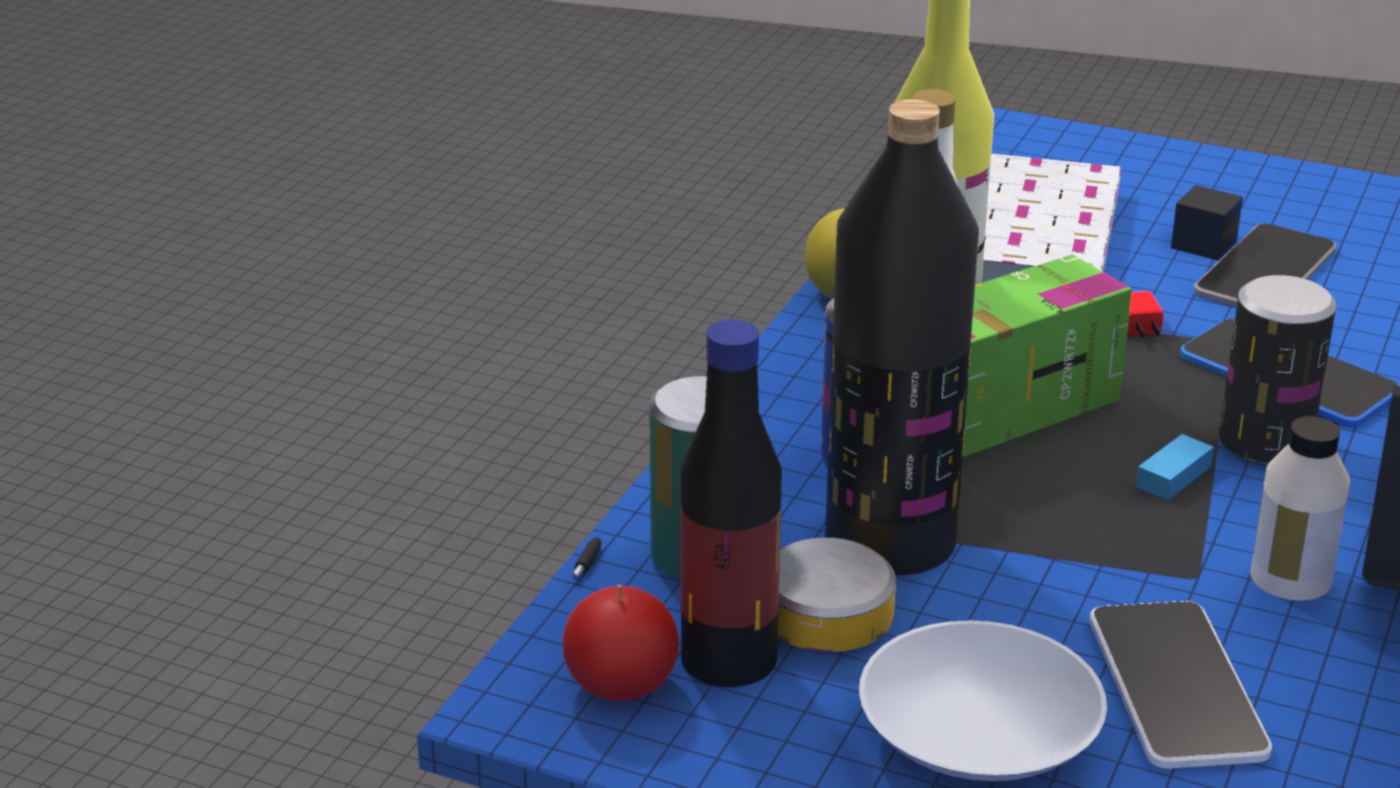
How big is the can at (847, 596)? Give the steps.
Physical span ≈ 7.2 cm
Edge pixels: (779, 594), (894, 598)
Apparent span = √((894 - 779)² + (598 - 594)²) = 115 px
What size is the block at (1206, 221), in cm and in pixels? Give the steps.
Physical span ≈ 5.7 cm
Edge pixels: (1198, 255), (1214, 189)
Apparent span = √((1214 - 1198)² + (255 - 189)²) = 68 px
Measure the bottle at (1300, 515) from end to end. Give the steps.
Physical span ≈ 12.1 cm
Edge pixels: (1287, 598), (1317, 417)
Apparent span = √((1317 - 1287)² + (598 - 417)²) = 183 px
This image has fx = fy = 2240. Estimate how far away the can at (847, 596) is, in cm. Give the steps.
Distance from the camera = focal length × physical span / apparent span = 2240 × 7.2 / 115 = 140.2 cm
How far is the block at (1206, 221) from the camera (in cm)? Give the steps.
Distance from the camera = focal length × physical span / apparent span = 2240 × 5.7 / 68 = 187.8 cm
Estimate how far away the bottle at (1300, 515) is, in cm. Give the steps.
Distance from the camera = focal length × physical span / apparent span = 2240 × 12.1 / 183 = 148.1 cm
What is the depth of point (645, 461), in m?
2.767
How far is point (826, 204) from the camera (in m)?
3.391
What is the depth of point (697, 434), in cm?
130.7
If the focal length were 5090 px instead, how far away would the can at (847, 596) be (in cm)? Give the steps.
Distance from the camera = focal length × physical span / apparent span = 5090 × 7.2 / 115 = 318.7 cm
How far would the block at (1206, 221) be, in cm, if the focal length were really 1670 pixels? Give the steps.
Distance from the camera = focal length × physical span / apparent span = 1670 × 5.7 / 68 = 140.0 cm
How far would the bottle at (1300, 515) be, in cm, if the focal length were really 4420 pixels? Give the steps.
Distance from the camera = focal length × physical span / apparent span = 4420 × 12.1 / 183 = 292.3 cm
